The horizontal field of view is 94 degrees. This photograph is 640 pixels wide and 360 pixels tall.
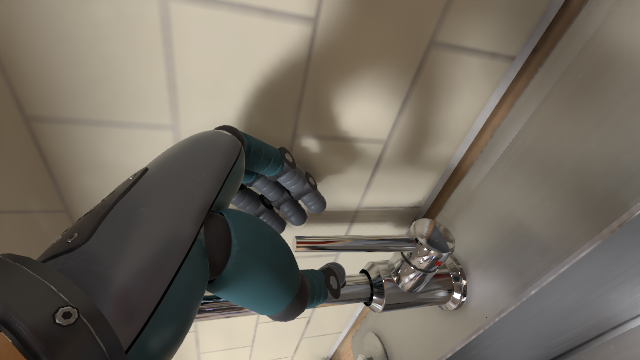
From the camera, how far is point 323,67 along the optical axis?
0.597 ft

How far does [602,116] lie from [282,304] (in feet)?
0.644

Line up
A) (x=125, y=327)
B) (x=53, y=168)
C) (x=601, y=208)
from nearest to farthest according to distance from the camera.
(x=125, y=327) → (x=601, y=208) → (x=53, y=168)

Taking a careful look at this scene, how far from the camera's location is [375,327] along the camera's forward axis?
403 millimetres

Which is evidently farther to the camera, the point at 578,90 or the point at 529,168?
the point at 529,168

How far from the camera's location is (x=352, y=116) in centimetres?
21.1

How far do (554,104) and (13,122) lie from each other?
318mm

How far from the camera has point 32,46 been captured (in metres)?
0.143

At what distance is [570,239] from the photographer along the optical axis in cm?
18.0

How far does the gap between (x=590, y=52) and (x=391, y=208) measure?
179 mm

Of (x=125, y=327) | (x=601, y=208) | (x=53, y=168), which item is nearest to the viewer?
(x=125, y=327)

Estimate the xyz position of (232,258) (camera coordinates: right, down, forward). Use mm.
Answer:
(-27, 25, 94)

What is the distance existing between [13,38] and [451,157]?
0.949 feet

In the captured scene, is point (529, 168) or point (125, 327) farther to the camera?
point (529, 168)

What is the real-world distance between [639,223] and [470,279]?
11.8 cm

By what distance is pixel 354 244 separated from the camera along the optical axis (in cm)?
19.9

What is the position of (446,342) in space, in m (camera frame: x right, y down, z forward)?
(0.117, 0.150, 0.276)

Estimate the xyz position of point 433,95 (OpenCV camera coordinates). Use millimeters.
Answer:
(81, -60, 214)

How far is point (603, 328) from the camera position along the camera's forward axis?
29.3 cm

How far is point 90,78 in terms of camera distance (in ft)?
0.519

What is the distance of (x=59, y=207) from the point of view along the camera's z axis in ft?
0.683

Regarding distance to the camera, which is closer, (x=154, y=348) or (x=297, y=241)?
(x=154, y=348)
